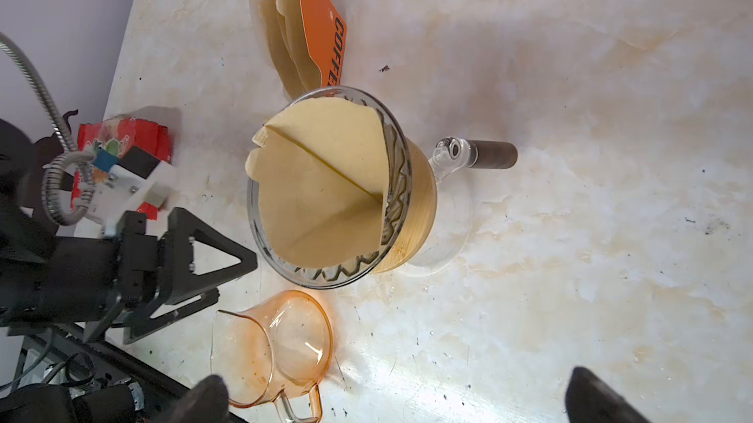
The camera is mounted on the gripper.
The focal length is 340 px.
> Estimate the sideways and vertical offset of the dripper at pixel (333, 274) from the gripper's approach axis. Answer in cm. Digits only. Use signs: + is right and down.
[-3.1, 3.0]
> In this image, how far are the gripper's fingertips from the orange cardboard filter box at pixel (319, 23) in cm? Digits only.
35.4
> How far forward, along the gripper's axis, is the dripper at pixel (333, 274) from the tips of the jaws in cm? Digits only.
8.4
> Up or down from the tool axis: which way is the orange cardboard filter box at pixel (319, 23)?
up
